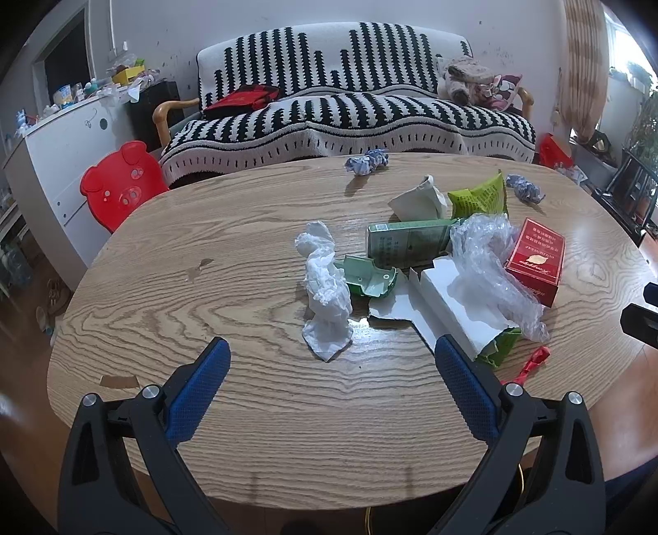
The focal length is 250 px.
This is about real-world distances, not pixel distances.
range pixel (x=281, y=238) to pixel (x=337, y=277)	0.129 m
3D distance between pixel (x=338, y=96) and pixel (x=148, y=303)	1.097 m
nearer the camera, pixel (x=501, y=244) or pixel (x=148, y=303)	Pixel (x=501, y=244)
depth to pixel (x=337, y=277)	0.211 m
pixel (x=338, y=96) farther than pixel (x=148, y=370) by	0.758 m
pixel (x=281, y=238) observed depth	0.311 m
